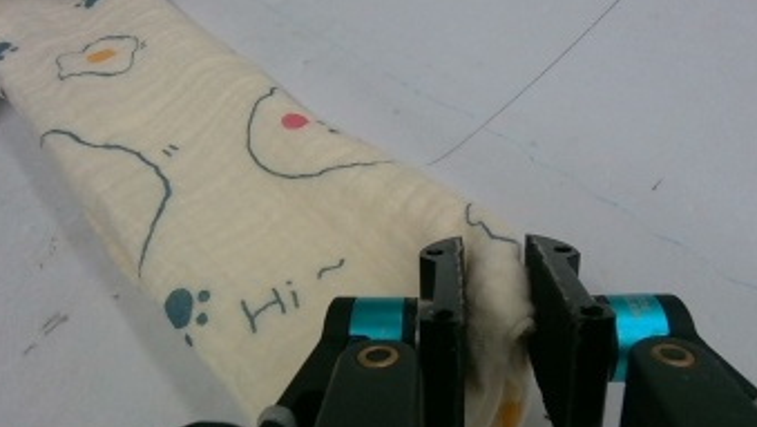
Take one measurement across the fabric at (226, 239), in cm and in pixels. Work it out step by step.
True span ≈ 6.4 cm
Edge pixels: (172, 322), (309, 115)
Span in pixels = √((309 − 172)² + (322 − 115)²) = 248 px
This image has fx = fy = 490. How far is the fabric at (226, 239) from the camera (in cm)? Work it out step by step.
Distance from the camera = focal length × true span ÷ span in pixels = 490 × 6.4 ÷ 248 = 12.6 cm
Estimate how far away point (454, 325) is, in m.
0.071
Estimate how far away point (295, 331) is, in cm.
9.8
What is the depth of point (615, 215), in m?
0.134
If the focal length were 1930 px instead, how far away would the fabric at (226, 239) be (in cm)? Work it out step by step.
Distance from the camera = focal length × true span ÷ span in pixels = 1930 × 6.4 ÷ 248 = 49.8 cm
